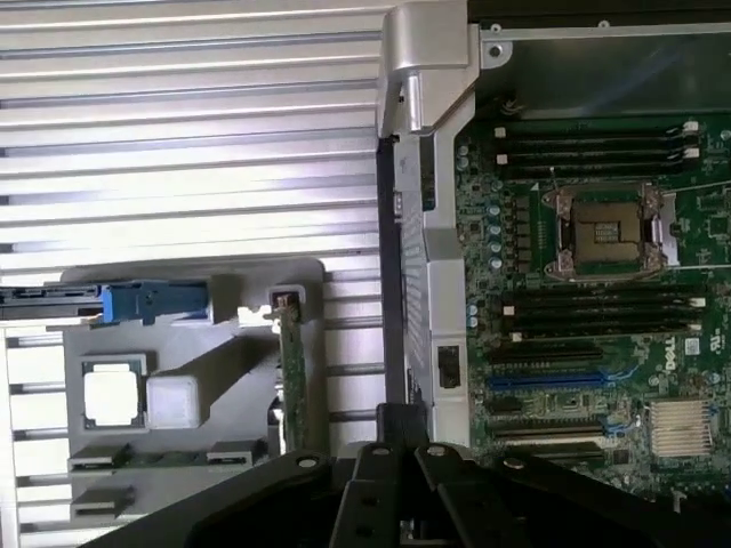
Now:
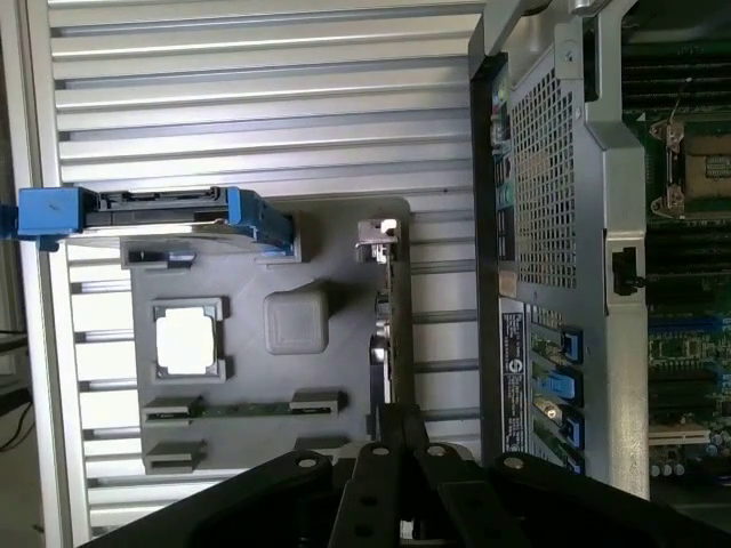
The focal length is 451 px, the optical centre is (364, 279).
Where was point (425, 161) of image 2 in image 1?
[338, 225]
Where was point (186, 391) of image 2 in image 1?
[114, 440]
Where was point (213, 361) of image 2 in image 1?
[137, 413]
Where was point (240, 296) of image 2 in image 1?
[164, 351]
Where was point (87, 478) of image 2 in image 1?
[20, 523]
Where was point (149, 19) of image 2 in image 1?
[82, 93]
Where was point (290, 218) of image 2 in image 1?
[203, 285]
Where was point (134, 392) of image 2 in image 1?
[65, 440]
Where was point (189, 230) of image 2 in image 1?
[74, 322]
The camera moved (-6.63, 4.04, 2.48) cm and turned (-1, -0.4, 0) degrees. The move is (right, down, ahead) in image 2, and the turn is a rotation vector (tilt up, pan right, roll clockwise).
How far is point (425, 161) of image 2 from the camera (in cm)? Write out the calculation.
Same point in image 1: (338, 225)
Lens distortion: small
Corrected for the turn = (338, 225) rotated by (1, 0.4, 0) degrees = (341, 217)
Disparity in x = 341 - 425 = -84 px
Pixels from centre = 341 - 364 = -23 px
Depth = (focal length · move right - pixels from centre · move ahead) / disparity = (451 · (-6.63) - (-23) · 2.48) / (-84) = (-2990.13 - (-57.04)) / (-84) = -2933.09 / (-84) = 34.9 cm
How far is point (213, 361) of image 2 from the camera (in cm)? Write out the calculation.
Same point in image 1: (137, 413)
Lens distortion: small
Corrected for the turn = (137, 413) rotated by (1, 0.4, 0) degrees = (142, 404)
Disparity in x = 142 - 213 = -71 px
Pixels from centre = 142 - 364 = -222 px
Depth = (focal length · move right - pixels from centre · move ahead) / disparity = (451 · (-6.63) - (-222) · 2.48) / (-71) = (-2990.13 - (-550.56)) / (-71) = -2439.57 / (-71) = 34.4 cm
